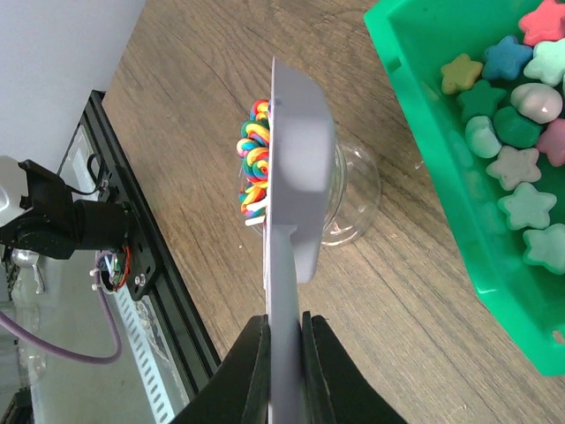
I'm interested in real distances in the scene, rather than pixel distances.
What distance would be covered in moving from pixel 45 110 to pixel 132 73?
21.3 centimetres

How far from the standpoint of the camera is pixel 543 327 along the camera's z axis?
13.7cm

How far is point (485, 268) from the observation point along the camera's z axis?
126 mm

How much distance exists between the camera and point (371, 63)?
0.254 metres

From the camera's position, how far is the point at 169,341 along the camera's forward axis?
0.381m

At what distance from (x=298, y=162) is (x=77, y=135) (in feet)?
2.113

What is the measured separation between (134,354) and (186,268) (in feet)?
0.480

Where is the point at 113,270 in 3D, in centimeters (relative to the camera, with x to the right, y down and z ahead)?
(-21.9, 7.7, 44.9)

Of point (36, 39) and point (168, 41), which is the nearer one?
point (168, 41)

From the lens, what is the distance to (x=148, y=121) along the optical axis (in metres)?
0.464

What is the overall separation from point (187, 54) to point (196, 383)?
1.226ft

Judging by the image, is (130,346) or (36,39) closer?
(130,346)

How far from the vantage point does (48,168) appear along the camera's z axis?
674 millimetres

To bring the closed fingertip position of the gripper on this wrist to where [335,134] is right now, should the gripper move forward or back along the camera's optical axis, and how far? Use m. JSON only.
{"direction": "forward", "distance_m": 0.028}

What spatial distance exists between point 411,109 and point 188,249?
291 millimetres

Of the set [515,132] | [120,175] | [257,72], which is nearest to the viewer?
[515,132]

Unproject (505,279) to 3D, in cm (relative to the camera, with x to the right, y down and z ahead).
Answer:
(8.4, 2.5, 12.7)

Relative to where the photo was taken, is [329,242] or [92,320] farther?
[92,320]

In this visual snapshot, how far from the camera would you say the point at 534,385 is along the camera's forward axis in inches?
6.85

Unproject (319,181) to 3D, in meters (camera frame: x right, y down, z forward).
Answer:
(0.014, -0.011, 0.125)

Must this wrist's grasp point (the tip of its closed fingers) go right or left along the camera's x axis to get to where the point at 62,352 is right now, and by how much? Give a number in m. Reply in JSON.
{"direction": "left", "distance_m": 0.189}

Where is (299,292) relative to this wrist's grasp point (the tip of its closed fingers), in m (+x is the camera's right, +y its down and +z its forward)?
(0.014, 0.030, 0.180)

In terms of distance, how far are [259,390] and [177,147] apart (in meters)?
0.383

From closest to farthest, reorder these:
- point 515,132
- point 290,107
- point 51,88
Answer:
point 290,107 → point 515,132 → point 51,88

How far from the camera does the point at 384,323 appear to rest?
22.8 centimetres

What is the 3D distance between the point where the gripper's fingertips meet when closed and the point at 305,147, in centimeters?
6.2

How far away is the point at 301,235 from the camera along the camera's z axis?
0.135m
